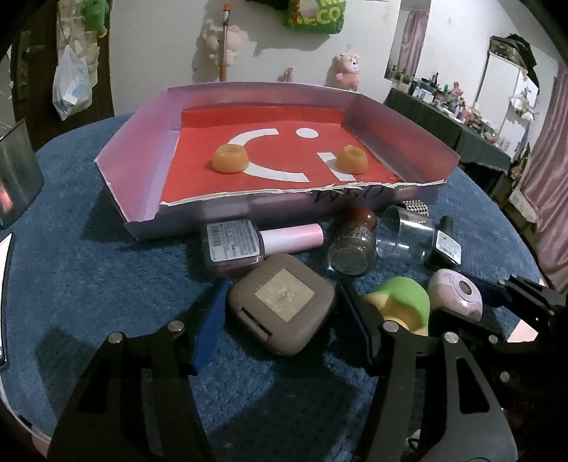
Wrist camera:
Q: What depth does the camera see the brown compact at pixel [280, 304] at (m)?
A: Its depth is about 0.102m.
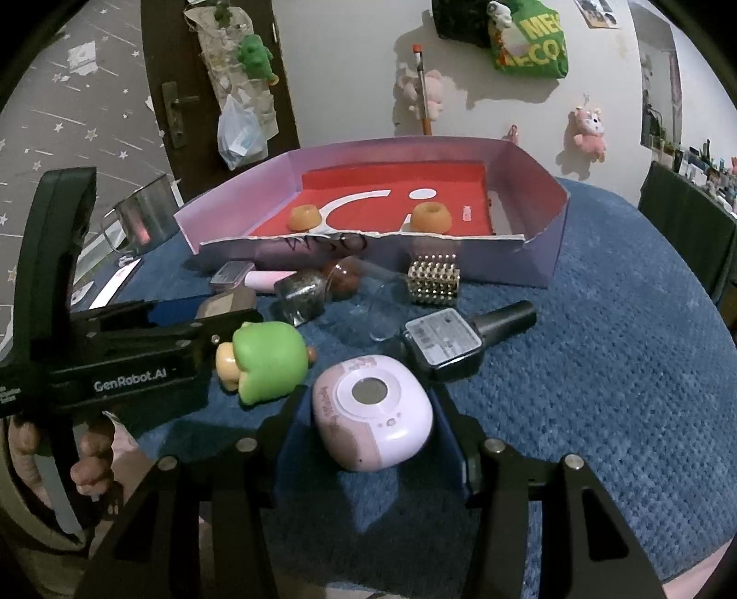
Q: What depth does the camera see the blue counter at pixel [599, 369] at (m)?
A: Its depth is about 0.116m.
